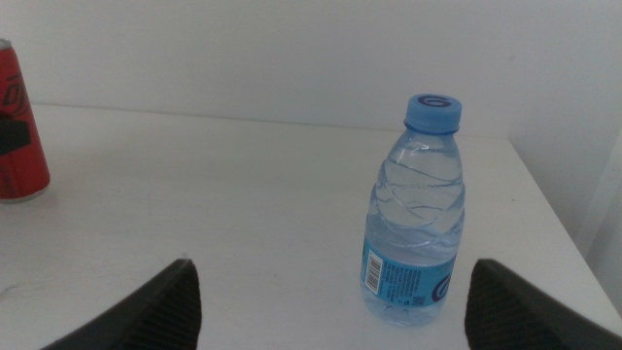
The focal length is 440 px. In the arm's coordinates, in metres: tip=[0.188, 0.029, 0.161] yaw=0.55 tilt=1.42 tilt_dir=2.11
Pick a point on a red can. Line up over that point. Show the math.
Red can: at (15, 126)
Spot straight below the gripper: below the image
Error right in the image ≈ -0.268 m
Error up in the image ≈ 0.280 m
Image right, in the arm's axes = (cos(yaw), sin(yaw)) = (cos(0.55), sin(0.55)) = (0.853, 0.523)
Image up, in the arm's axes = (-sin(yaw), cos(yaw)) = (-0.523, 0.853)
Move = error right × image right + error up × image up = -0.268 × (0.853, 0.523) + 0.280 × (-0.523, 0.853) = (-0.375, 0.099) m
Goal = tip + move = (0.188, 0.029) + (-0.375, 0.099) = (-0.187, 0.128) m
Length of the move = √((-0.375)² + 0.099²) = 0.388 m
Lined up before moving (within 0.02 m)? 0.388 ≥ 0.02, so no
